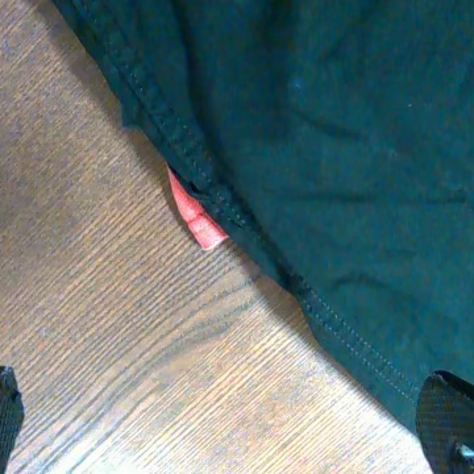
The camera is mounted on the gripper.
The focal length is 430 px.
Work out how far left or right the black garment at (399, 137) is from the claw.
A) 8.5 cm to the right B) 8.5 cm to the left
A
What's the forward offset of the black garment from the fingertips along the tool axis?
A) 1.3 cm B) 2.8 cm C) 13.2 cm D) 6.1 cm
C
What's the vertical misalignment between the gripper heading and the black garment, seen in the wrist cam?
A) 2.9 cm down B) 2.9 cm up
B
